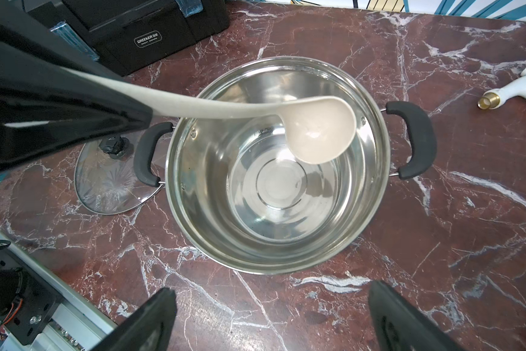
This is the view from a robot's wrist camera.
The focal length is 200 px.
distance left right from fingers to the shiny round stainless-steel pot at 206,223?
(A) left by 0.082 metres (B) right by 0.082 metres
(A) left by 0.082 metres

